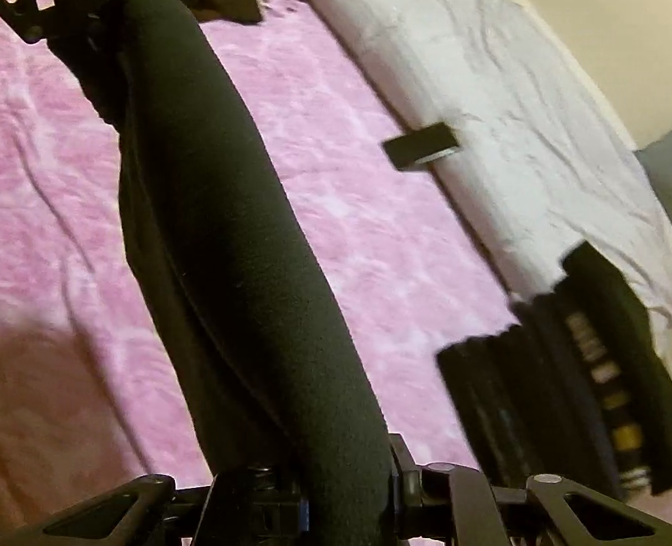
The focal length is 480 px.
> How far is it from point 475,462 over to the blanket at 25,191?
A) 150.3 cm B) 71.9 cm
B)
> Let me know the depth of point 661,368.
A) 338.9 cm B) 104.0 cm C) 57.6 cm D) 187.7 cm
C)
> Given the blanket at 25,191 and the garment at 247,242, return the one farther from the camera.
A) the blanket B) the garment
A)
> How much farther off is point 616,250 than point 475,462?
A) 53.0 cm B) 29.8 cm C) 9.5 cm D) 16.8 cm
A)
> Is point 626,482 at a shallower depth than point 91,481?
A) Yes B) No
B)
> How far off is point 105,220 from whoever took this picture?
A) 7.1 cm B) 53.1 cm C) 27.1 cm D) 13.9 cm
B)
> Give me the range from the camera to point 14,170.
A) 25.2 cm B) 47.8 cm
B)
